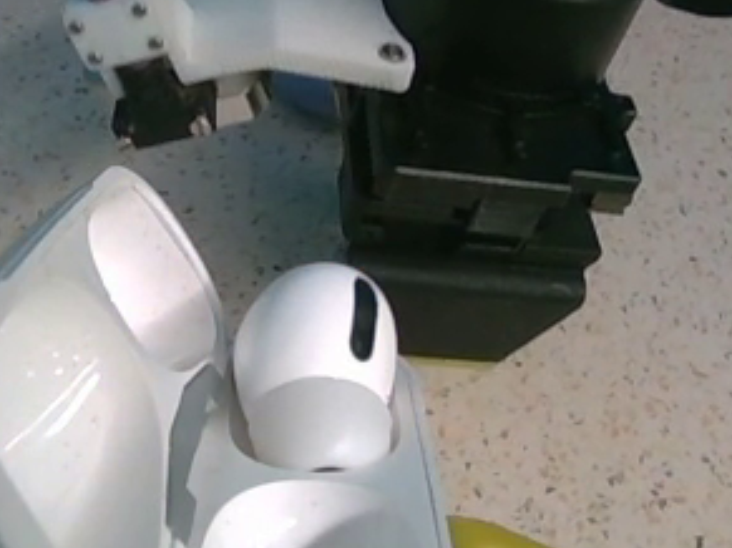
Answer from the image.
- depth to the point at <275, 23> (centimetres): 21.5
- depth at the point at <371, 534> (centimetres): 7.2
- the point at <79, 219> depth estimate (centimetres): 8.0
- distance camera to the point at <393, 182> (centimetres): 20.7
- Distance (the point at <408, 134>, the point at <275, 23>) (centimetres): 3.9
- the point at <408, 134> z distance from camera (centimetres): 21.4
